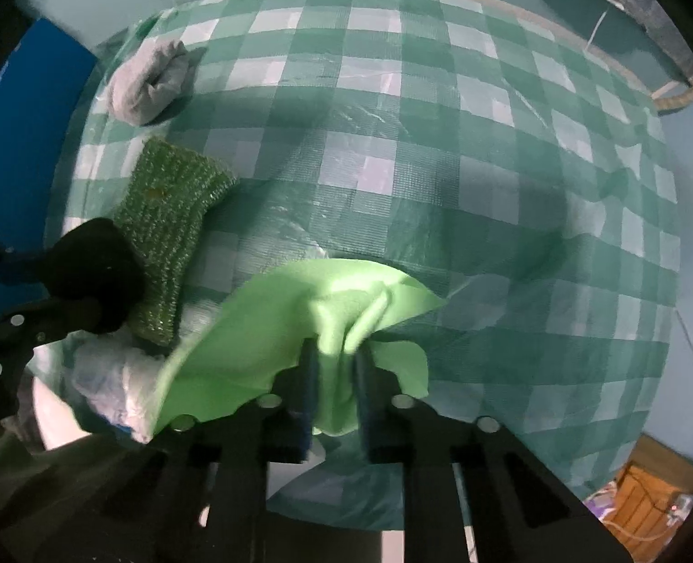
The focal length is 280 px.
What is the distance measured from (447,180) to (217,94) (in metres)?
0.147

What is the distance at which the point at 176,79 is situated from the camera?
4.55 inches

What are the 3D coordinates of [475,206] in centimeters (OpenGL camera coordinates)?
(6.6, 3.8, -12.9)

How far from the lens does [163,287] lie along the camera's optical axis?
127 mm

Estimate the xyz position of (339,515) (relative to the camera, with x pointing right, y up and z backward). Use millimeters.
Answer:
(-3, -146, -131)

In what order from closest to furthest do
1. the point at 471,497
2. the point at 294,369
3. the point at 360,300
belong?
the point at 471,497 → the point at 294,369 → the point at 360,300

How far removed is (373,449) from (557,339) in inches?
5.14

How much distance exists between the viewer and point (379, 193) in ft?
0.430

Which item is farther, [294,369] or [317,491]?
[317,491]

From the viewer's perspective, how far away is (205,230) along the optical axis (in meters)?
0.134

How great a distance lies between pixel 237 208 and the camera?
13.4 centimetres

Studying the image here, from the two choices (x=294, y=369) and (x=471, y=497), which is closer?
(x=471, y=497)

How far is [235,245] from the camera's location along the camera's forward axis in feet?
0.440

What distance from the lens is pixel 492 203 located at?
12.8 centimetres

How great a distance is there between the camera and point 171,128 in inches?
5.34

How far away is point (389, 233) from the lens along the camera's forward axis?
13.1 cm

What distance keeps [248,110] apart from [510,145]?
15.2 centimetres

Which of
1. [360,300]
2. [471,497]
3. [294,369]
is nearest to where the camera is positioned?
[471,497]

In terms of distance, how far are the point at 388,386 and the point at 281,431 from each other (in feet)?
0.125

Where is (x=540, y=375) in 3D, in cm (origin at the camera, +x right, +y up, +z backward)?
(11.1, -5.4, -12.7)

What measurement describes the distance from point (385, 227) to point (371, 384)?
74 millimetres

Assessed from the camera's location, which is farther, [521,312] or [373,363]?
[521,312]

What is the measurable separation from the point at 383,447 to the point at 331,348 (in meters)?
0.053
